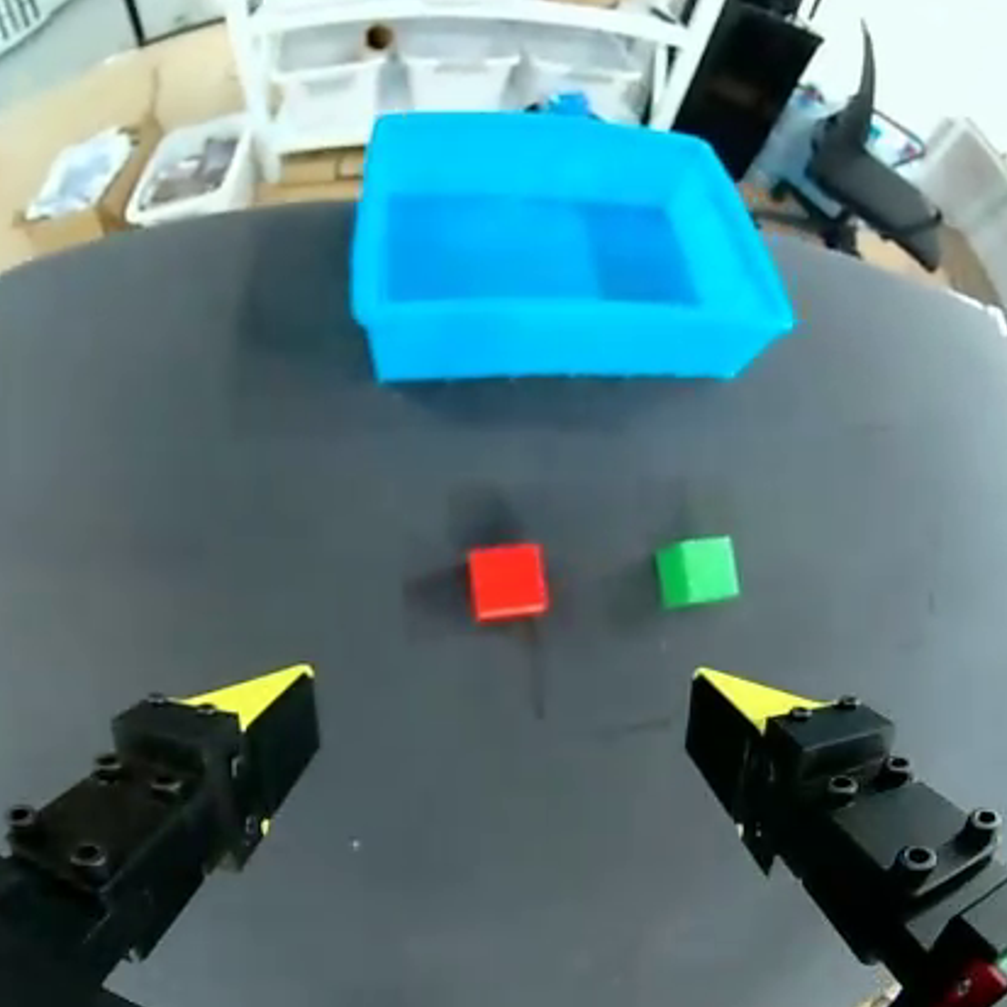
The real-world width of the red cube at (510, 571) is close to 3.2 cm.
The picture puts the green cube at (700, 574) at a depth of 23.5 cm.
